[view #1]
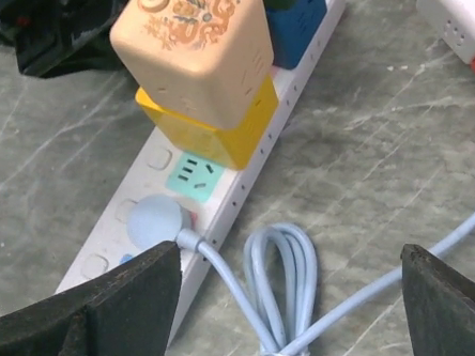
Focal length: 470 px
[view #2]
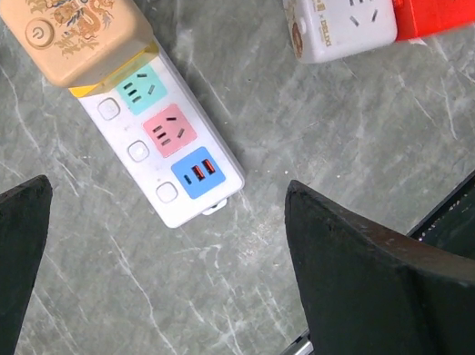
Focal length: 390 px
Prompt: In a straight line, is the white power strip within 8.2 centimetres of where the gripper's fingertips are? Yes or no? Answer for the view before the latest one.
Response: no

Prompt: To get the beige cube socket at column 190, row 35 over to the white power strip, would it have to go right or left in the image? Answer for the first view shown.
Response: left

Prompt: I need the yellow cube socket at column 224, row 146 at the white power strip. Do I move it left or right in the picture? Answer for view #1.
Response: left

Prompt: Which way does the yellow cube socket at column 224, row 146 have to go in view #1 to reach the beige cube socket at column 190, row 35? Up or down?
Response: up

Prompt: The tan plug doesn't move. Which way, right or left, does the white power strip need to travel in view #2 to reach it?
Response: left

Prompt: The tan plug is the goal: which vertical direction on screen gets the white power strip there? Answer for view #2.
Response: up

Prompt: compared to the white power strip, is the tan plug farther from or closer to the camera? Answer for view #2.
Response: closer

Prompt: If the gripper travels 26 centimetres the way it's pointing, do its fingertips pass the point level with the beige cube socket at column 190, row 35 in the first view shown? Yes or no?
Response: yes

